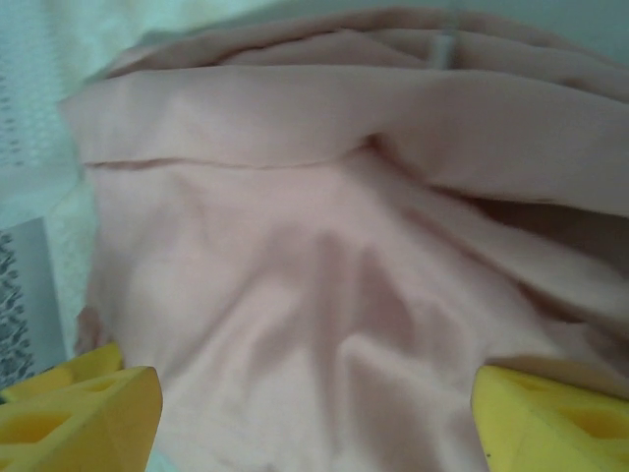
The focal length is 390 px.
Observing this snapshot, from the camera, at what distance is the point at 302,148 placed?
0.163 m

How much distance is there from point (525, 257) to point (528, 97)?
0.150 ft

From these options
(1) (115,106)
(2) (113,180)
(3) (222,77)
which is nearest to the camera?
(3) (222,77)

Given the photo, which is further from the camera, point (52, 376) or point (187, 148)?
point (52, 376)

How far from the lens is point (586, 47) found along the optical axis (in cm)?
11.5

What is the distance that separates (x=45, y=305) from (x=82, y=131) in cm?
47.2

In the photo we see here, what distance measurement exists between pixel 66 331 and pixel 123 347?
0.337 metres

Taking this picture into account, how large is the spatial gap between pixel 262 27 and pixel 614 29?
5.90 inches

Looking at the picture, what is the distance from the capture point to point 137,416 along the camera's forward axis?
0.082m

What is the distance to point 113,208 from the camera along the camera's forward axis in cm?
31.2

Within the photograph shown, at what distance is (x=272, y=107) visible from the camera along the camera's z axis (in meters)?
0.164

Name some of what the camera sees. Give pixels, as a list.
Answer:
- pink shorts [324,296]

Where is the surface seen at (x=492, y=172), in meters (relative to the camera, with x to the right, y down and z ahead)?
(0.055, -0.021, 0.119)

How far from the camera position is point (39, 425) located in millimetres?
71

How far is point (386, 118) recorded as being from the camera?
0.135 metres

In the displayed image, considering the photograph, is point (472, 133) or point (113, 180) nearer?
point (472, 133)

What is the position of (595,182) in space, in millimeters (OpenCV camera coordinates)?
(73, -15, 100)

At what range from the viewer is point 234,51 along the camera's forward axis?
213 millimetres
